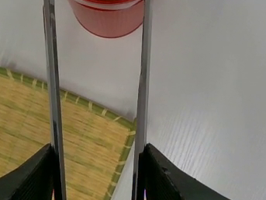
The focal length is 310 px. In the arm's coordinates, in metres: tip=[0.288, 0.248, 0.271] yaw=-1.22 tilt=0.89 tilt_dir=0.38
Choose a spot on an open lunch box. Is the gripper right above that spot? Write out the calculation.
Open lunch box: pixel (107, 14)
Where the gripper would land: (106, 124)
Gap right in the picture ~ 0.001 m
Gap up in the picture ~ 0.107 m
Picture right, in the arm's axes = (cos(yaw), sin(yaw)) = (cos(-1.22), sin(-1.22)) = (0.344, -0.939)
Picture up, in the arm's axes = (-sin(yaw), cos(yaw)) = (0.939, 0.344)
Move = gap right * picture right + gap up * picture up = 0.001 * (0.344, -0.939) + 0.107 * (0.939, 0.344) = (0.101, 0.036) m
Goal = tip + move = (0.288, 0.248) + (0.101, 0.036) = (0.389, 0.284) m
Distance to move = sqrt(0.101**2 + 0.036**2) = 0.107 m
Lined up (within 0.02 m)? 0.107 >= 0.02, so no
